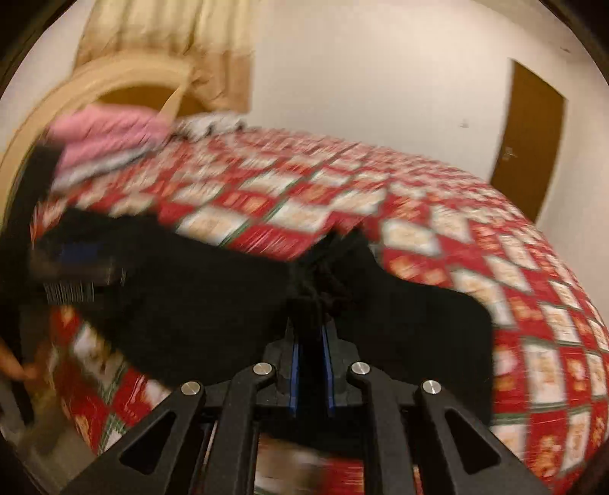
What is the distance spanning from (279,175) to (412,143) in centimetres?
199.3

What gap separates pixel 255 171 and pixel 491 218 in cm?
64.0

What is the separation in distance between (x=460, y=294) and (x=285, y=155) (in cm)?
64.3

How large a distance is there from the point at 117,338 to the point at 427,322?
0.261m

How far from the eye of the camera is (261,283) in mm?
209

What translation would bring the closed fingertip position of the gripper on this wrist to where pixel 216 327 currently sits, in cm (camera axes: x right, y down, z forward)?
(-7.0, 1.3, 3.6)

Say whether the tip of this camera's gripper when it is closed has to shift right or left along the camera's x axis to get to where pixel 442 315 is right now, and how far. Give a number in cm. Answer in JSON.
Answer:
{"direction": "right", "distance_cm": 11.8}

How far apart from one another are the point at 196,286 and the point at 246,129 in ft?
4.668

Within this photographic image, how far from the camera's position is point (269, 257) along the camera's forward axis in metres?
0.261

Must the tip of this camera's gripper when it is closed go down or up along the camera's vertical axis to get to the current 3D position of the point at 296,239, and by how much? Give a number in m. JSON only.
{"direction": "up", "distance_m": 0.065}

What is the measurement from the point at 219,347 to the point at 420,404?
0.137 m

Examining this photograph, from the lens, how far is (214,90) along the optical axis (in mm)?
1208

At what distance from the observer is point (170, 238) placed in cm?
24.5

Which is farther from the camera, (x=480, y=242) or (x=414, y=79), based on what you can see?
(x=414, y=79)

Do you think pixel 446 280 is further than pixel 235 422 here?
Yes

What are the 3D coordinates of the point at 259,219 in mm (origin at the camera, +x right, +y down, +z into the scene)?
(-69, -62, 331)

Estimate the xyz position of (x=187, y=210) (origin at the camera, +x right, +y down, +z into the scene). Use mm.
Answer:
(-185, -80, 323)

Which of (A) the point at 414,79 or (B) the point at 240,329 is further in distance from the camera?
(A) the point at 414,79

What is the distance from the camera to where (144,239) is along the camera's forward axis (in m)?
0.239

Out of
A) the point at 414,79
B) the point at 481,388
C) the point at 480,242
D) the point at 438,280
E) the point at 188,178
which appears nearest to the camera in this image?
the point at 481,388

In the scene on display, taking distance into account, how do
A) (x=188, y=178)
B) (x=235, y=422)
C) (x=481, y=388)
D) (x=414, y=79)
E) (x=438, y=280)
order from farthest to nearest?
1. (x=414, y=79)
2. (x=188, y=178)
3. (x=438, y=280)
4. (x=481, y=388)
5. (x=235, y=422)

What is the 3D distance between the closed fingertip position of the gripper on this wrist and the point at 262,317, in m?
0.064

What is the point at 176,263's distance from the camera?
213mm

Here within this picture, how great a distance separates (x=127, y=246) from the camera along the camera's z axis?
23.0 centimetres

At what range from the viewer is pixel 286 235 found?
30.6cm

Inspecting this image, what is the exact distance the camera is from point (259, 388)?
0.225ft

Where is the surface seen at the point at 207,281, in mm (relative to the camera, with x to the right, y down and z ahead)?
(-92, 18, 202)
